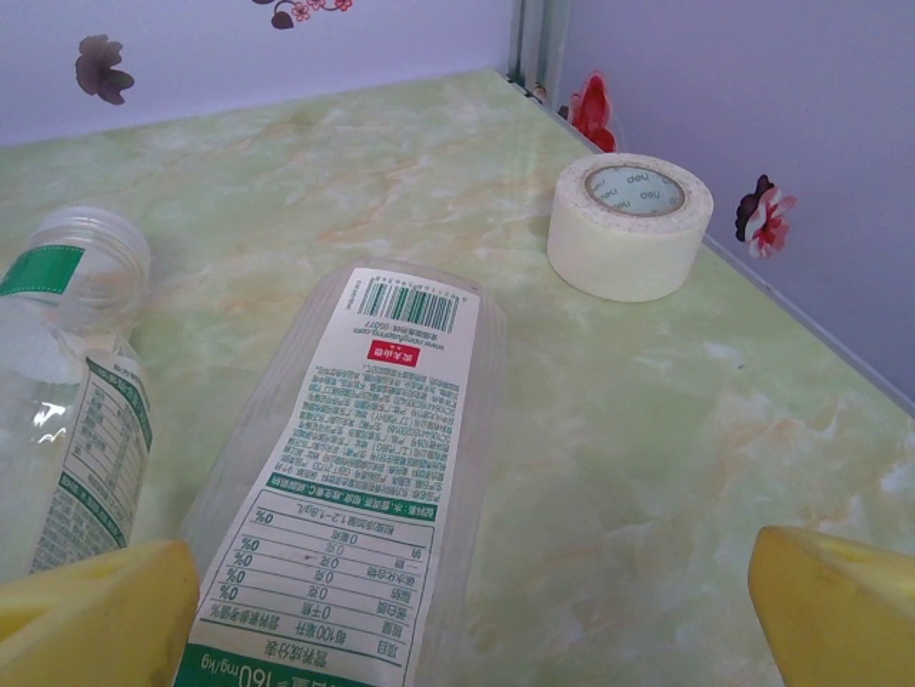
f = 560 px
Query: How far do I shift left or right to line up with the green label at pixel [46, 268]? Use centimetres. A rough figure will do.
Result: Approximately 14 centimetres left.
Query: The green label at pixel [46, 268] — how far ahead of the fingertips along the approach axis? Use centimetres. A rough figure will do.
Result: 11 centimetres more.
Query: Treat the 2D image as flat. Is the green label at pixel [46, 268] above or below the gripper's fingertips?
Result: In the 2D image, the green label at pixel [46, 268] is above the gripper's fingertips.
